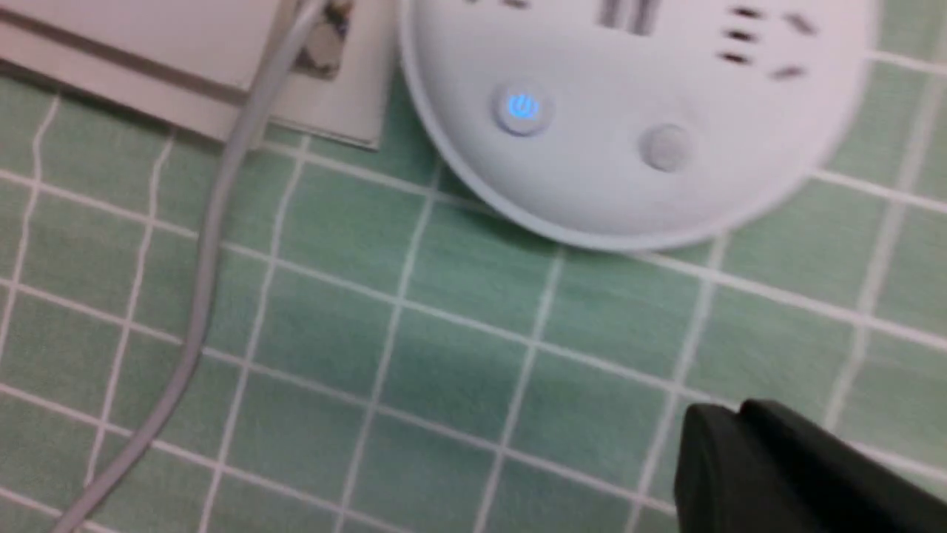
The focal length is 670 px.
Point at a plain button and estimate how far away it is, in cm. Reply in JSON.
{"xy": [666, 146], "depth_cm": 19.0}
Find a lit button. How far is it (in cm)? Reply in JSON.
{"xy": [521, 109], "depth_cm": 19.4}
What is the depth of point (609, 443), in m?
0.229
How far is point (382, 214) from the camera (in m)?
0.231
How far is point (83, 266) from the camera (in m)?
0.246
